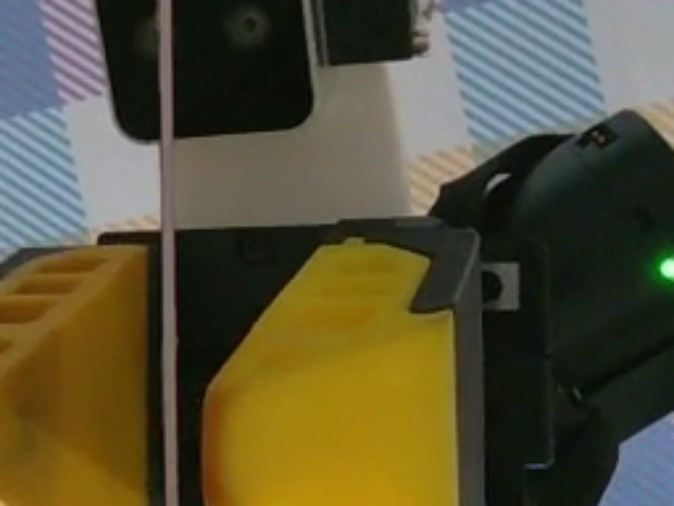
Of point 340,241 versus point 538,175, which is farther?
point 538,175

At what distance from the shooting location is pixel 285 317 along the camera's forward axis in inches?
5.54

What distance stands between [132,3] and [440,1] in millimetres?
538

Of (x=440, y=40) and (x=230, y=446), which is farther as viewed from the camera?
(x=440, y=40)

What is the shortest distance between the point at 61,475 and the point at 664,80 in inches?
25.66

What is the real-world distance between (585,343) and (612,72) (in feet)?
1.613

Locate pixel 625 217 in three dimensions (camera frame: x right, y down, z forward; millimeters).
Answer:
(67, -9, 259)

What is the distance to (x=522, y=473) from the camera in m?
0.195

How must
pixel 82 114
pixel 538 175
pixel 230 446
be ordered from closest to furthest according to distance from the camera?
pixel 230 446 < pixel 538 175 < pixel 82 114

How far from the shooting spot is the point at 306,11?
0.627 ft

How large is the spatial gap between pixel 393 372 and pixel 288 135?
81 mm

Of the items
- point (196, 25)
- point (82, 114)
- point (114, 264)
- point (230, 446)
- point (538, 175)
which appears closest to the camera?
point (230, 446)

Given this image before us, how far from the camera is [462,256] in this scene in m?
0.164

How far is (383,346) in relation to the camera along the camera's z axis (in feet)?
0.423

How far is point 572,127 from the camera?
0.719m

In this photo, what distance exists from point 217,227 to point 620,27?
57.2cm

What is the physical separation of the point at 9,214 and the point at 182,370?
54.9 cm

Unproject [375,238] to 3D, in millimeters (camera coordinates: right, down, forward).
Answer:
(6, -3, 180)

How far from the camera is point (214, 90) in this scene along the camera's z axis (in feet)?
0.645

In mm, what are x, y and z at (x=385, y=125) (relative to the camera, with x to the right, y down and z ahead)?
(9, -24, 201)

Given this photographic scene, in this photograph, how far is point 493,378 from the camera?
0.194m

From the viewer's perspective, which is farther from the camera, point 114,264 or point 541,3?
point 541,3

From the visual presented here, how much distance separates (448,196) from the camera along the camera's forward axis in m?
0.284
